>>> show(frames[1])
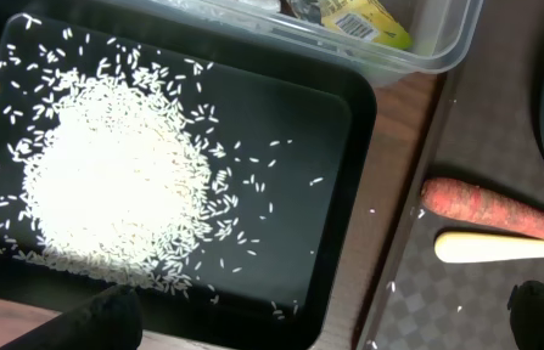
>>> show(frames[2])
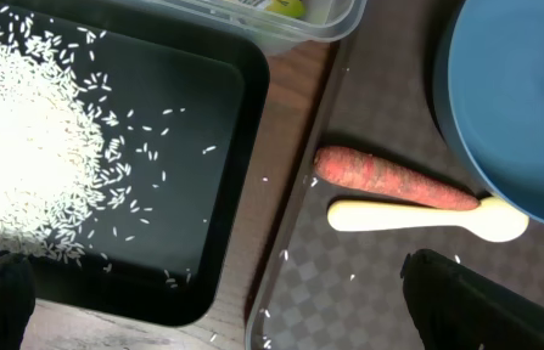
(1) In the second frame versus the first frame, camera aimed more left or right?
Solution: right
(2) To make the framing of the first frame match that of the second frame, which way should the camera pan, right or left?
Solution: right
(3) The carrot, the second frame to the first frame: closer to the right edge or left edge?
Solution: right edge
